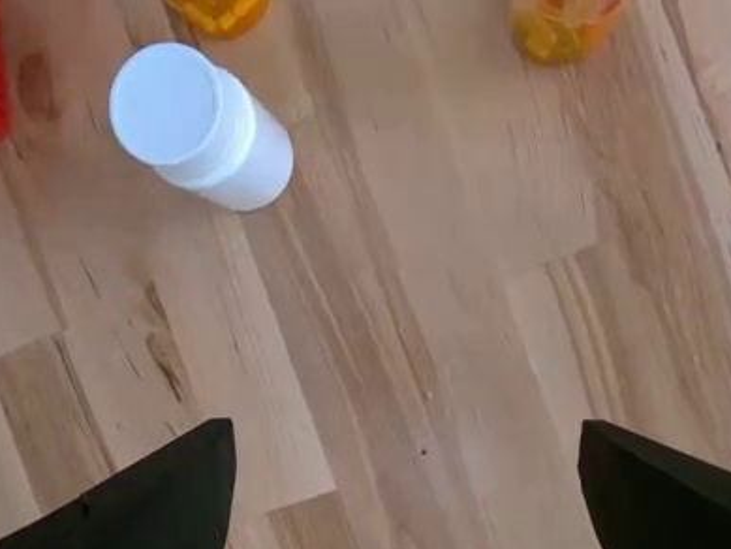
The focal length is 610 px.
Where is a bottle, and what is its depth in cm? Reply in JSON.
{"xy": [190, 121], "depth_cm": 17.5}
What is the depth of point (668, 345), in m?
0.222
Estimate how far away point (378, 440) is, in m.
0.241
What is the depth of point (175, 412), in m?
0.255
